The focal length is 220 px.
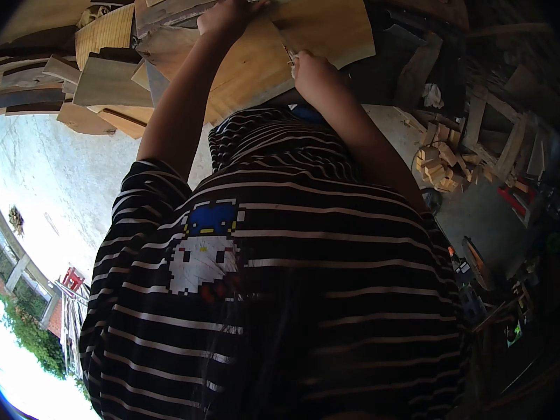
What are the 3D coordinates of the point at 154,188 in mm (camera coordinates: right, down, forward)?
(-130, -23, 195)

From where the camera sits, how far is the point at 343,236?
13.3cm

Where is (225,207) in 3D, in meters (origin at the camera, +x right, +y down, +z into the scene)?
(-0.034, -0.001, 0.134)

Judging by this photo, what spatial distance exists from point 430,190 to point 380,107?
0.86 metres

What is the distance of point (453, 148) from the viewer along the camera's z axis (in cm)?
107.9

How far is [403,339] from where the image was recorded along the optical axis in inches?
4.48

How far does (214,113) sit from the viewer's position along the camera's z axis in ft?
1.47

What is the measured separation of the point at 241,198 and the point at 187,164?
18.0cm

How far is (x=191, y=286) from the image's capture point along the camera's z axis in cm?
11.1

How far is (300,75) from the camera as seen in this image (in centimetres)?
27.6

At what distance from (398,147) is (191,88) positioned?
1.43 metres

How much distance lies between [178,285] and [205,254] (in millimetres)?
26

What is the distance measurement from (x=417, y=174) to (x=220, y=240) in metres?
1.68

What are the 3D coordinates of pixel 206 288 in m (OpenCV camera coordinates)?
(-0.041, 0.044, 0.110)

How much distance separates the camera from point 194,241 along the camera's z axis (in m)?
0.13

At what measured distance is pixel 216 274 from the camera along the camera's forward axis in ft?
0.37

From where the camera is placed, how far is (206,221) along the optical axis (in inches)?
5.16
